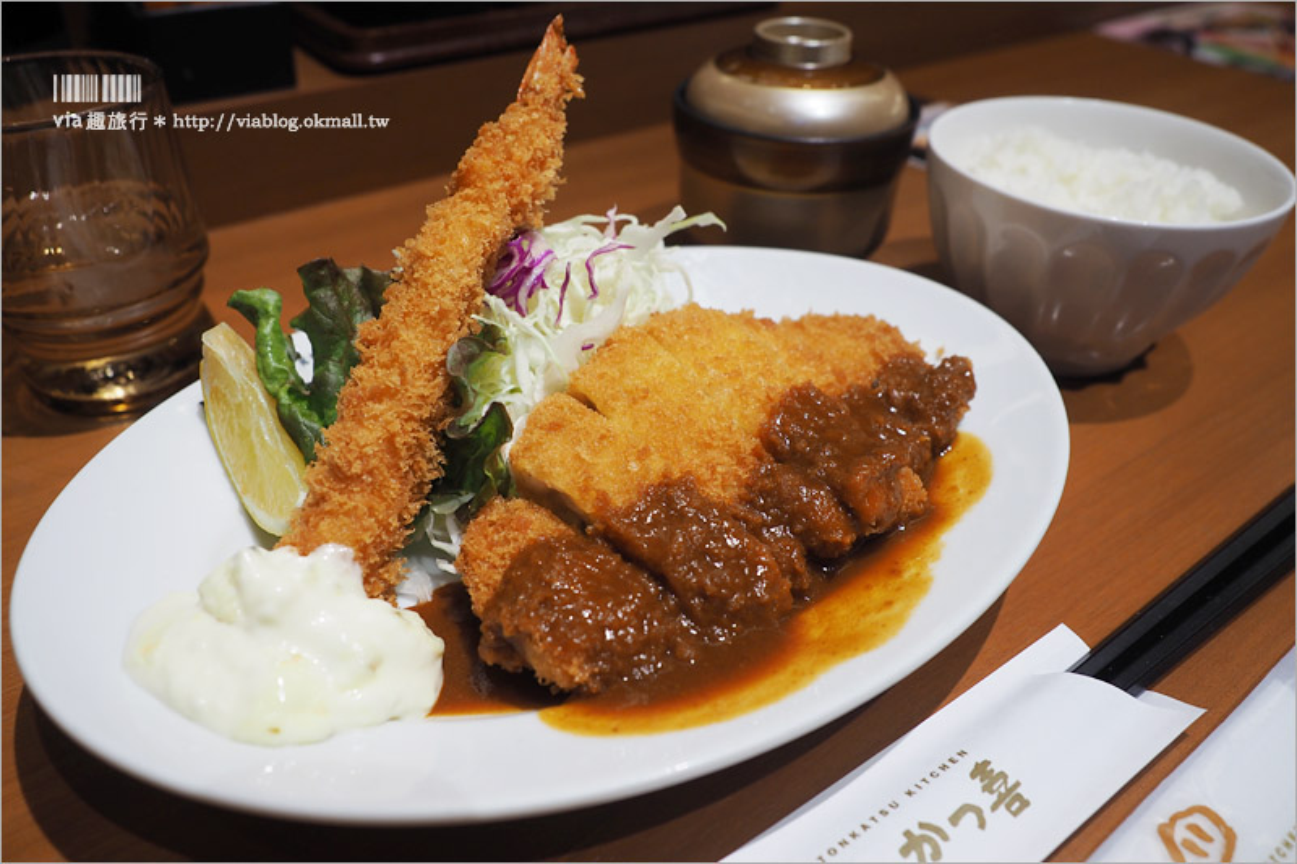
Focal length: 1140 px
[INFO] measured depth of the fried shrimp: 342 mm
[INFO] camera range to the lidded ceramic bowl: 460 mm
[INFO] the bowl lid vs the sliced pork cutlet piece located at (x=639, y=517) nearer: the sliced pork cutlet piece
